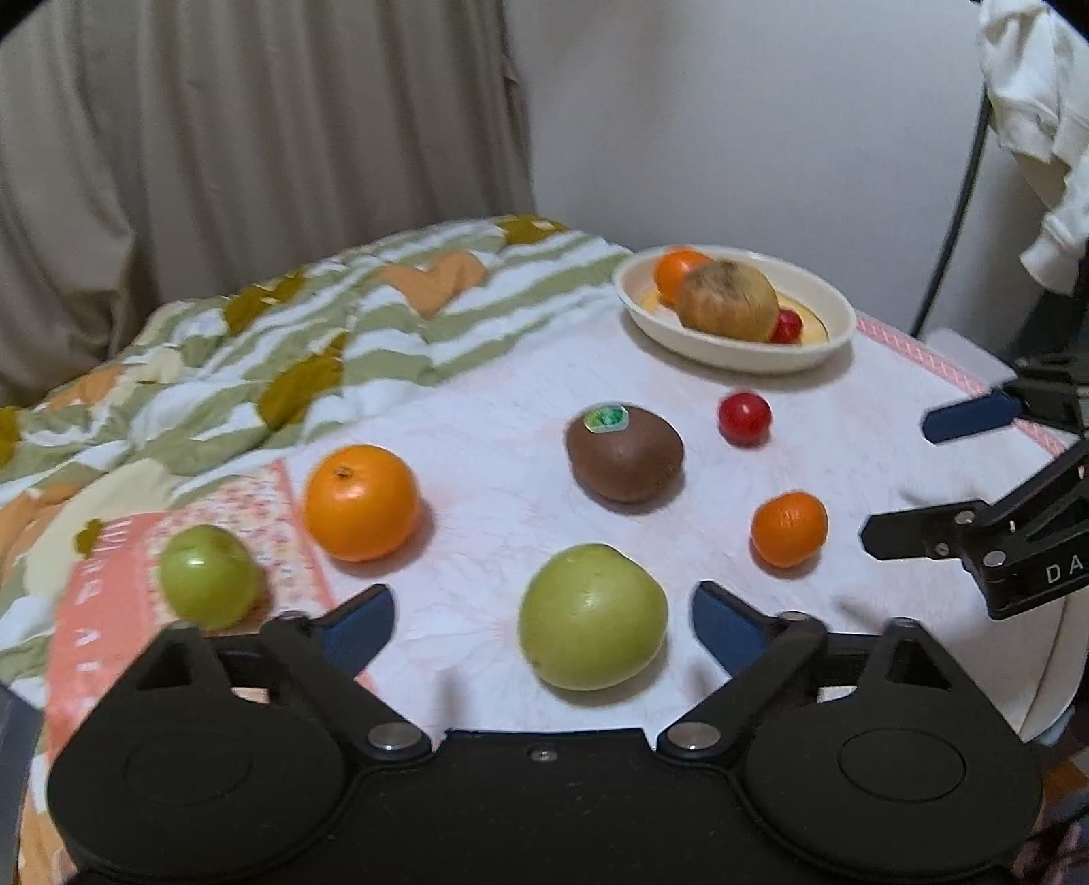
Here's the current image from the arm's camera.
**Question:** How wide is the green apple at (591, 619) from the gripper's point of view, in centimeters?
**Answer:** 5.2

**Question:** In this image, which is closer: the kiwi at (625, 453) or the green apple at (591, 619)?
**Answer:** green apple

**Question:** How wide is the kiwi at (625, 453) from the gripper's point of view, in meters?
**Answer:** 0.058

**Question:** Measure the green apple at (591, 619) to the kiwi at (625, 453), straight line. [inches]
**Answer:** 3.8

